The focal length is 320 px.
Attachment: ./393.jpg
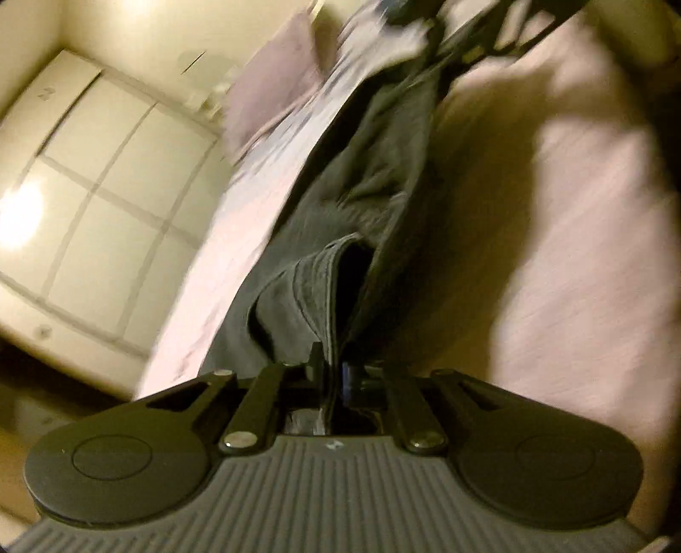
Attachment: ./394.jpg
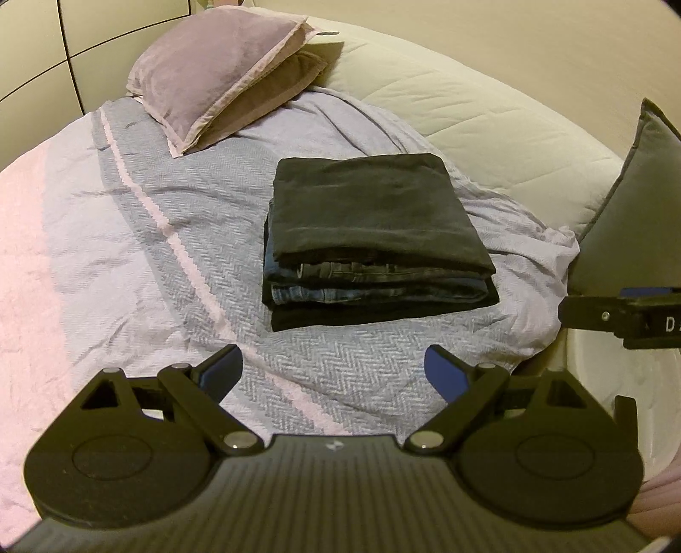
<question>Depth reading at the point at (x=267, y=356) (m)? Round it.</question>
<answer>0.4</answer>
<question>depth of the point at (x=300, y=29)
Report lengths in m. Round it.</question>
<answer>0.6</answer>
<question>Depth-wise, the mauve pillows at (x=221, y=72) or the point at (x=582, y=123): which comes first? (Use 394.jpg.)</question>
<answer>point at (x=582, y=123)</answer>
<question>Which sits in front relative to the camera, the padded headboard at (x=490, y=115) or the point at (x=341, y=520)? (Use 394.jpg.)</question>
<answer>point at (x=341, y=520)</answer>
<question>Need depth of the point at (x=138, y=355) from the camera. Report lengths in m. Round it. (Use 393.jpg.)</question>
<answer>1.8</answer>
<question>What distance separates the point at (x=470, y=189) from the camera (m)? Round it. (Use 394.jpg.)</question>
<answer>0.6</answer>
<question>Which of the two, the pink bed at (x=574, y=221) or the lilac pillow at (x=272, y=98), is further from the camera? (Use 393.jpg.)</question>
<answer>lilac pillow</answer>
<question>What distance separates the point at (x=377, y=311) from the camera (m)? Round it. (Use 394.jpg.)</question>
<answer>0.4</answer>
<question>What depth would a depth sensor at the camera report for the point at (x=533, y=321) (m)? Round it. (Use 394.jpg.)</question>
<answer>0.4</answer>
